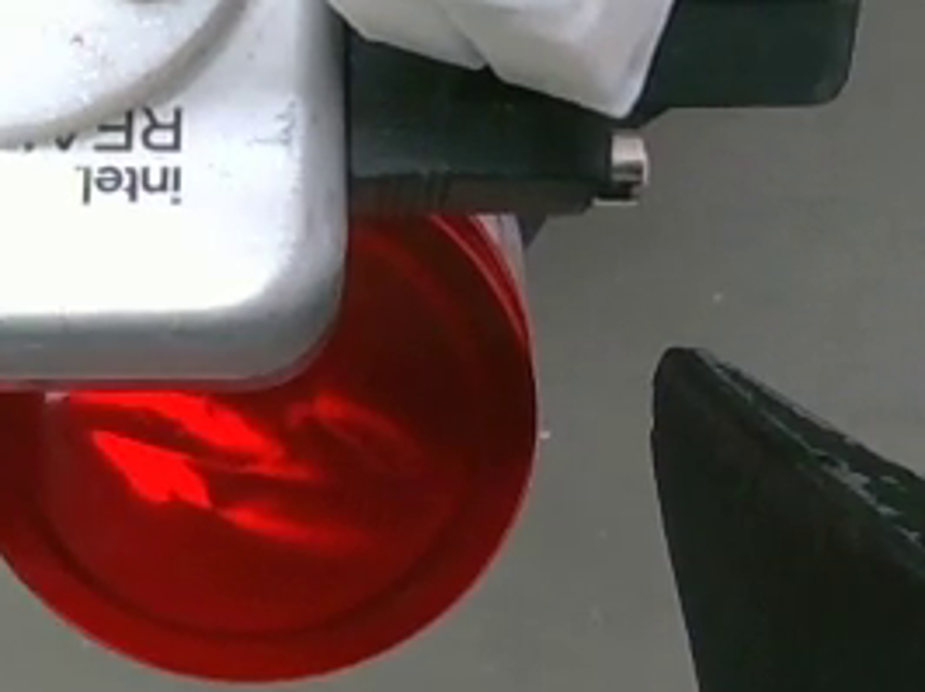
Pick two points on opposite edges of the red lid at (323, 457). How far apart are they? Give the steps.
Real size: about 5.9 cm
Edges: (34, 586), (530, 366)
Size in the image = sqrt((530 - 34)^2 + (586 - 366)^2) = 543 px
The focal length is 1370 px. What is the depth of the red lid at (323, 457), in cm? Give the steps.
Depth = focal length * real size / size in the image = 1370 * 5.9 / 543 = 14.9 cm
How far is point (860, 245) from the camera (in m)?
0.277
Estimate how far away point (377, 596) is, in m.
0.147
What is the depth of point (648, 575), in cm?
29.5
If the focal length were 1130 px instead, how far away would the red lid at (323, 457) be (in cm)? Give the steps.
Depth = focal length * real size / size in the image = 1130 * 5.9 / 543 = 12.3 cm
